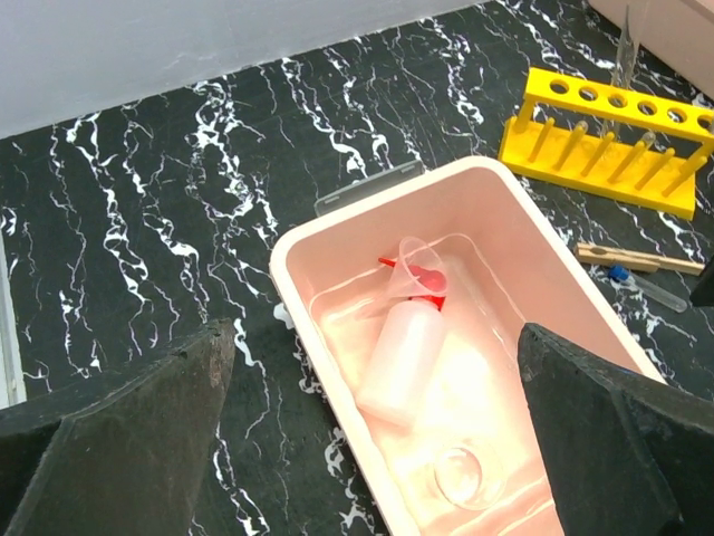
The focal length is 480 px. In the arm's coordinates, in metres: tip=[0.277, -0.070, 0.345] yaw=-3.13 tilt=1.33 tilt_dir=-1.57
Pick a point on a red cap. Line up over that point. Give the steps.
Red cap: at (431, 278)
Spot straight below the gripper: (362, 422)
Gap right in the picture ≈ 0.066 m
Gap up in the picture ≈ 0.150 m
Picture right, in the arm's axes = (cos(yaw), sin(yaw)) = (cos(-3.13), sin(-3.13)) = (-1.000, -0.012)
Picture up, in the arm's axes = (-sin(yaw), cos(yaw)) = (0.012, -1.000)
Move = gap right × picture right + gap up × picture up = 0.066 × (-1.000, -0.012) + 0.150 × (0.012, -1.000) = (-0.064, -0.151) m
New position = tip + move = (0.277, -0.070) + (-0.064, -0.151) = (0.213, -0.221) m
Distance to move = √((-0.064)² + (-0.151)²) = 0.164 m
Lined up already (within 0.02 m)? 0.164 ≥ 0.02, so no
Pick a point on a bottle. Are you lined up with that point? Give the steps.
Bottle: at (392, 393)
Spot straight below the gripper: (362, 422)
Gap right in the picture ≈ 0.025 m
Gap up in the picture ≈ 0.037 m
Picture right, in the arm's axes = (cos(yaw), sin(yaw)) = (cos(-3.13), sin(-3.13)) = (-1.000, -0.012)
Picture up, in the arm's axes = (-sin(yaw), cos(yaw)) = (0.012, -1.000)
Move = gap right × picture right + gap up × picture up = 0.025 × (-1.000, -0.012) + 0.037 × (0.012, -1.000) = (-0.025, -0.037) m
New position = tip + move = (0.277, -0.070) + (-0.025, -0.037) = (0.252, -0.107) m
Distance to move = √((-0.025)² + (-0.037)²) = 0.045 m
Lined up (within 0.02 m)? 0.045 ≥ 0.02, so no
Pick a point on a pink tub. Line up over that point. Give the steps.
Pink tub: at (461, 207)
Spot straight below the gripper: (362, 422)
Gap right in the picture ≈ 0.089 m
Gap up in the picture ≈ 0.202 m
Picture right, in the arm's axes = (cos(yaw), sin(yaw)) = (cos(-3.13), sin(-3.13)) = (-1.000, -0.012)
Picture up, in the arm's axes = (-sin(yaw), cos(yaw)) = (0.012, -1.000)
Move = gap right × picture right + gap up × picture up = 0.089 × (-1.000, -0.012) + 0.202 × (0.012, -1.000) = (-0.087, -0.203) m
New position = tip + move = (0.277, -0.070) + (-0.087, -0.203) = (0.190, -0.273) m
Distance to move = √((-0.087)² + (-0.203)²) = 0.221 m
Lined up already (within 0.02 m)? 0.221 ≥ 0.02, so no
